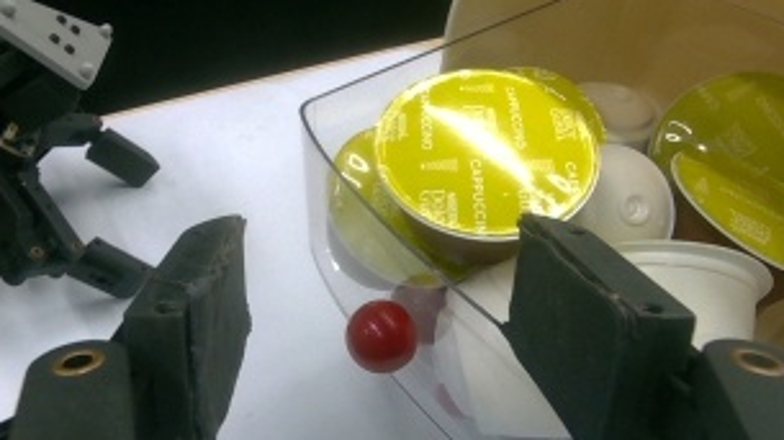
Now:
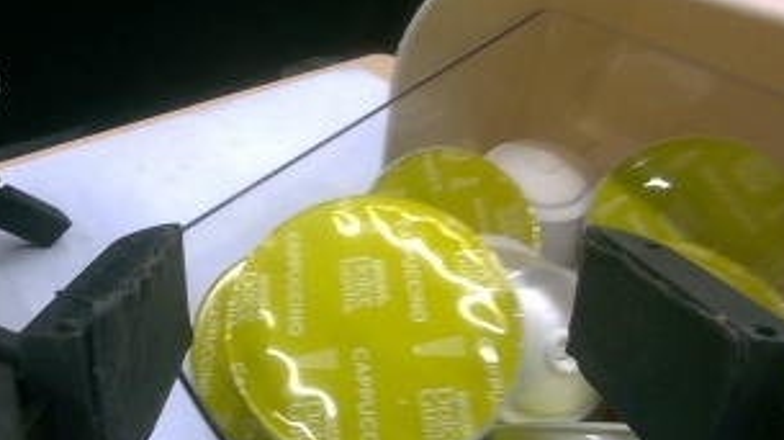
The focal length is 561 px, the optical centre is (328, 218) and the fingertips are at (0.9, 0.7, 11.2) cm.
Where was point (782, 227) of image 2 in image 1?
out of view
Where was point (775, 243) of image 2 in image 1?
out of view
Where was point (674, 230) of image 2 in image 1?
[729, 151]
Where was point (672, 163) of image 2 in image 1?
[730, 95]
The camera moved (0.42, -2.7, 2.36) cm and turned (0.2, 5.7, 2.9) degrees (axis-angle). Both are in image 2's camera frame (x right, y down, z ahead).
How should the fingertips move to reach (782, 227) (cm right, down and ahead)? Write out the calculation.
Same point in image 1: out of view, so can't triangulate
Depth: about 14.8 cm
Right of the camera = (x - centre x) * depth / focal length = (782 - 328) * 14.8 / 561 = 12.0 cm
Down from the camera = (y - centre y) * depth / focal length = (227 - 218) * 14.8 / 561 = 0.2 cm
From the fingertips = (right, down, depth) - fingertips = (12.0, 0.2, 14.8) - (0.9, 0.7, 11.2) = (11.1, -0.5, 3.6) cm
Is that point where the fingertips would close? no
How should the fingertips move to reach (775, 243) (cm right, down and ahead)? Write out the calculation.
Same point in image 1: out of view, so can't triangulate
Depth: about 14.9 cm
Right of the camera = (x - centre x) * depth / focal length = (775 - 328) * 14.9 / 561 = 11.9 cm
Down from the camera = (y - centre y) * depth / focal length = (243 - 218) * 14.9 / 561 = 0.7 cm
From the fingertips = (right, down, depth) - fingertips = (11.9, 0.7, 14.9) - (0.9, 0.7, 11.2) = (11.0, 0.0, 3.7) cm
Is that point where the fingertips would close? no
